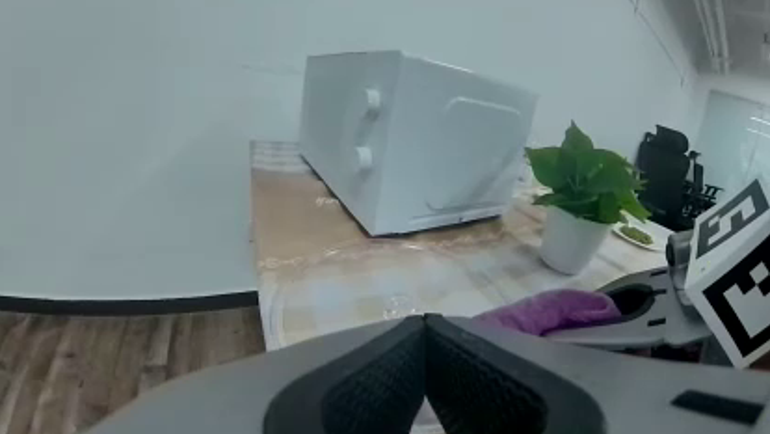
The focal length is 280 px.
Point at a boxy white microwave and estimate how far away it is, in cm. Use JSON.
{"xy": [413, 164], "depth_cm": 36.9}
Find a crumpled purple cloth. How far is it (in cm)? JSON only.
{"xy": [538, 311], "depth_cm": 20.7}
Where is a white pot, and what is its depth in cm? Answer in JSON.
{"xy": [571, 246], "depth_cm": 37.9}
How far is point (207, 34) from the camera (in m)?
0.694
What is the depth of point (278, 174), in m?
0.558
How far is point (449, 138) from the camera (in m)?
0.385
